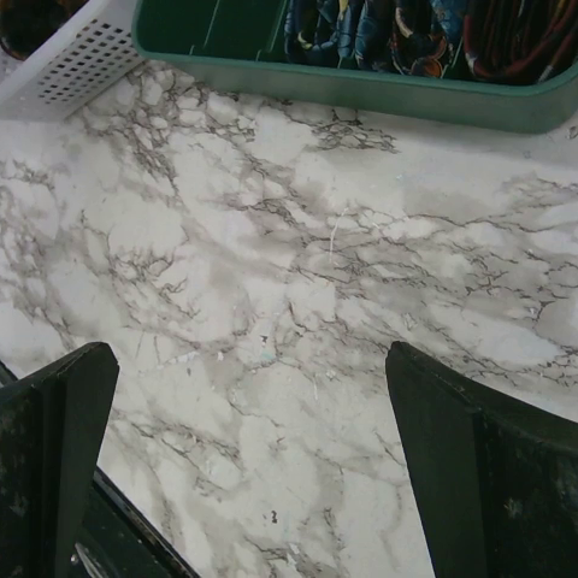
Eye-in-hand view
Input: With the green divided tray at pixel [226, 42] as the goal, is the required motion of the white basket at pixel [102, 23] to the left or to the right in the image?
Output: right
Input: Would a 10 centimetres advance along the gripper axis move the fingertips beyond the level of the white basket at pixel [102, 23]? True or false?
Output: false
